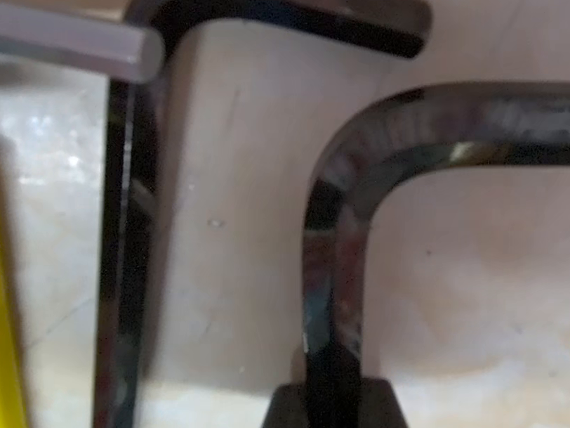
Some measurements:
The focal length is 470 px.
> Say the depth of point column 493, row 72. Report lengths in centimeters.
7.3 centimeters.
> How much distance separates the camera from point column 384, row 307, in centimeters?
9.7 centimeters.
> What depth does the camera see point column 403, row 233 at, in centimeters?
8.8 centimeters.
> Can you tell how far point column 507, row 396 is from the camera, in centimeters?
11.1 centimeters.
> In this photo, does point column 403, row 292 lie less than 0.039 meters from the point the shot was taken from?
Nope.
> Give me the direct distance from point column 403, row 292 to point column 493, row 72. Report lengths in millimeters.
43 millimeters.
